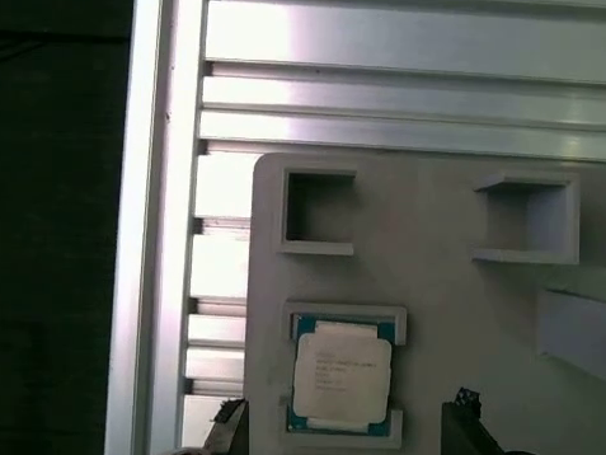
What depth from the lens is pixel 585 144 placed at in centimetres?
24.9

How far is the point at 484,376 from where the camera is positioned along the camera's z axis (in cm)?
24.3

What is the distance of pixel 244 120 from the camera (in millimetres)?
255

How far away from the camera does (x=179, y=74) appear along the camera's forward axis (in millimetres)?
255

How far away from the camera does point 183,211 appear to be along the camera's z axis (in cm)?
25.3

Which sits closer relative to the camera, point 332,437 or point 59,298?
point 332,437

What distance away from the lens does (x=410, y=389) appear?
0.243 meters

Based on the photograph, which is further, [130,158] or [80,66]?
[80,66]

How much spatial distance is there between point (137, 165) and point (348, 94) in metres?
0.112

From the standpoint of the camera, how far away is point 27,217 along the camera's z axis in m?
1.105

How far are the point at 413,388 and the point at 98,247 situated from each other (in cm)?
98.7

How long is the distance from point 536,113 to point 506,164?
3.2 centimetres

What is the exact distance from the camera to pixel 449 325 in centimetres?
24.3

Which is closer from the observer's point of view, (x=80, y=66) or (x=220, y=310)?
(x=220, y=310)

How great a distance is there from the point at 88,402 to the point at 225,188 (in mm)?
1014

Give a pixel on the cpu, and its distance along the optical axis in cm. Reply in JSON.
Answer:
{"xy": [343, 370], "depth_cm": 22.8}

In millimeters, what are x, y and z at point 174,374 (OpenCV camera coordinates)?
(-64, 73, 252)

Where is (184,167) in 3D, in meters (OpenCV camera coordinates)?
(-0.059, -0.030, 0.254)
